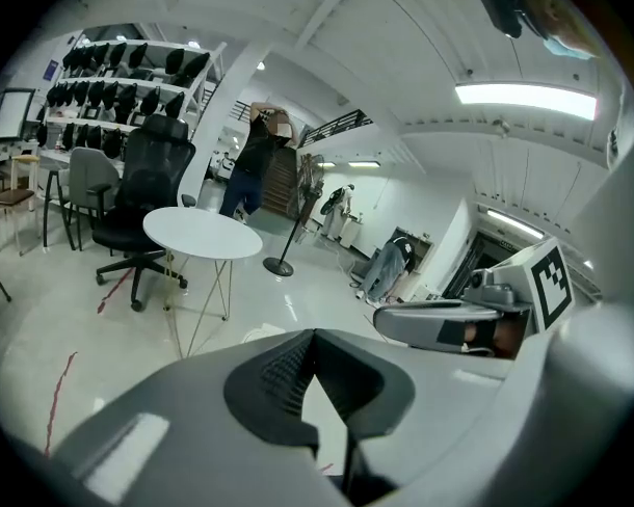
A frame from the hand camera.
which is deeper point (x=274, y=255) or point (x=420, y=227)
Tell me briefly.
Point (x=420, y=227) is further away.
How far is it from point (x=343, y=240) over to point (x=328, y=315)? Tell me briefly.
Around 2.77 meters, point to point.
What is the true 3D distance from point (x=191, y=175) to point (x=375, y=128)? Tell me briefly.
Straight line: 3.42 meters.
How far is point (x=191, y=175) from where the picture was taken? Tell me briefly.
Close to 1.33 meters.
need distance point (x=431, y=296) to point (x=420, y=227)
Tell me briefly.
My estimate is 1.40 meters.
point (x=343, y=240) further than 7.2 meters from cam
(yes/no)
no
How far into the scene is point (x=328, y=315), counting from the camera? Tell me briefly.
Estimated at 1.54 meters.
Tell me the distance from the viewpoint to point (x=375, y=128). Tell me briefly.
I'd say 2.67 meters.
